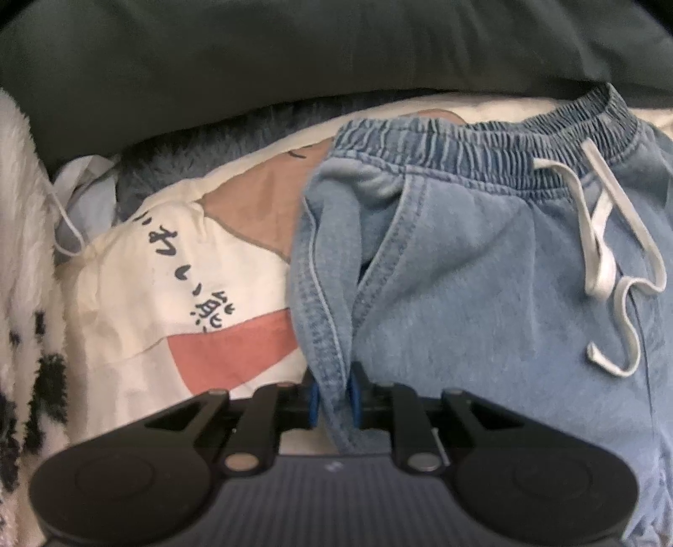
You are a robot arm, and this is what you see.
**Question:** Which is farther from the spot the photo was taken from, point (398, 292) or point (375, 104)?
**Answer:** I'd go with point (375, 104).

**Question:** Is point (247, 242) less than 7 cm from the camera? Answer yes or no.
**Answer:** No.

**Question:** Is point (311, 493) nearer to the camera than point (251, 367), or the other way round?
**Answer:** Point (311, 493), I think.

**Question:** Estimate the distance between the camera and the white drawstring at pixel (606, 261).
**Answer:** Around 13.7 cm.

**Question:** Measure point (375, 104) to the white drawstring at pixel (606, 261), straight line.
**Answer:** Straight line: 18.9 cm.

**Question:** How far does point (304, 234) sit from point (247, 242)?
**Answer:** 3.8 cm

